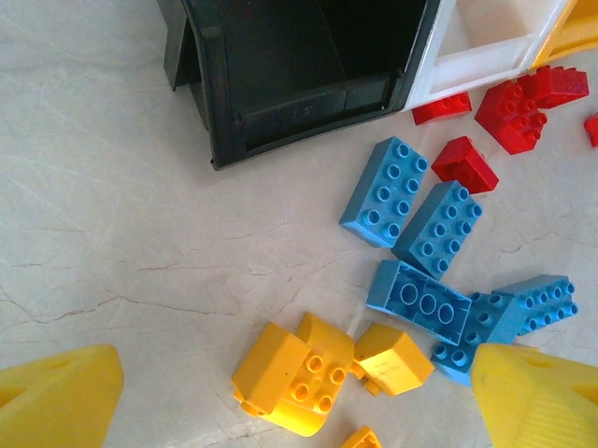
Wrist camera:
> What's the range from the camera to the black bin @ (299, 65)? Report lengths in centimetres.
22.6
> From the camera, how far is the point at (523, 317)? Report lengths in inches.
9.6
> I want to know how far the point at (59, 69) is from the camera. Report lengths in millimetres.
178
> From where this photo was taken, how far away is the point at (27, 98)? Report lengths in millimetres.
172
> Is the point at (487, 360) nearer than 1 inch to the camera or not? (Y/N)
N
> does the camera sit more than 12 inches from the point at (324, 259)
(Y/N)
N
